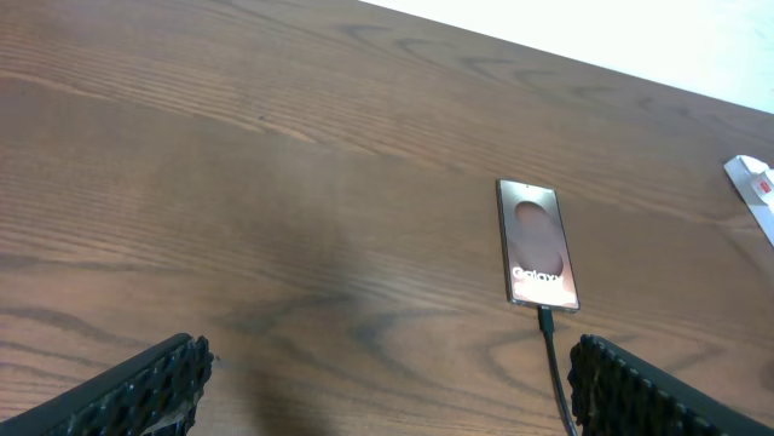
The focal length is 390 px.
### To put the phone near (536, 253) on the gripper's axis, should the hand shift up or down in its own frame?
down

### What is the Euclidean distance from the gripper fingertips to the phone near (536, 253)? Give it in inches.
14.7

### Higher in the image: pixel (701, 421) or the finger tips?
the finger tips

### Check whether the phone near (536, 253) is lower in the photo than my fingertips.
no

